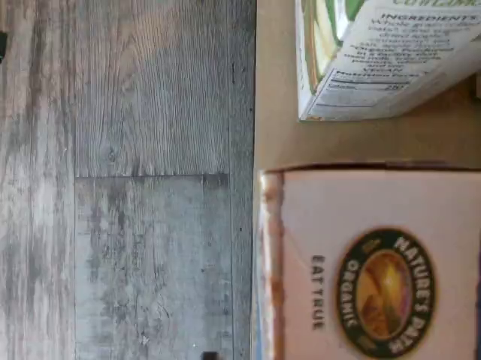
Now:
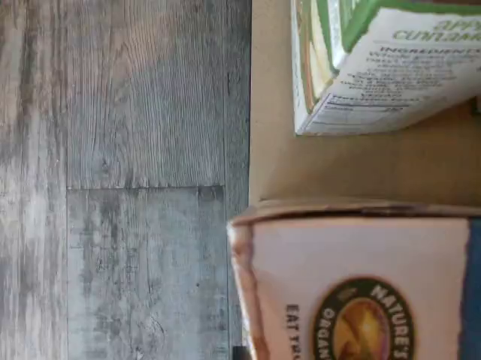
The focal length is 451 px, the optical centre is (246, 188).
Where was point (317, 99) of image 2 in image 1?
[321, 76]
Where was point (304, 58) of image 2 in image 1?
[308, 39]
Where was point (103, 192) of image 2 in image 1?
[110, 180]
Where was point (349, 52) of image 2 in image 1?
[352, 20]
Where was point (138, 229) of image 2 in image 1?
[144, 216]
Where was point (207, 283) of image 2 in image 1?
[211, 268]
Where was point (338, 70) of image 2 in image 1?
[342, 42]
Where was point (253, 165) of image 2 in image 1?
[258, 150]
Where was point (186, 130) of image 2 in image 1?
[192, 120]
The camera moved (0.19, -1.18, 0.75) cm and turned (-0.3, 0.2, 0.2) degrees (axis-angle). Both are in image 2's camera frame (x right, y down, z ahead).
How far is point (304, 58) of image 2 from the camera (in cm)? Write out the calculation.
Same point in image 1: (308, 39)
Lens distortion: small
With the camera's turn undone = (308, 39) rotated by (0.3, -0.2, -0.2) degrees = (306, 36)
Parallax in y = 36 - 58 = -22 px
Pixels from centre = 36 - 188 = -152 px
Depth = (focal length * move down - pixels from centre * move ahead) / parallax = (451 * (-1.18) - (-152) * 0.75) / (-22) = (-532.18 - (-114)) / (-22) = -418.18 / (-22) = 19.0 cm
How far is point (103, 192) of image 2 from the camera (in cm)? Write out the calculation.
Same point in image 1: (110, 180)
Lens distortion: small
With the camera's turn undone = (110, 180) rotated by (0.3, -0.2, -0.2) degrees = (108, 178)
Parallax in y = 178 - 192 = -14 px
Pixels from centre = 178 - 188 = -10 px
Depth = (focal length * move down - pixels from centre * move ahead) / parallax = (451 * (-1.18) - (-10) * 0.75) / (-14) = (-532.18 - (-7.5)) / (-14) = -524.68 / (-14) = 37.5 cm
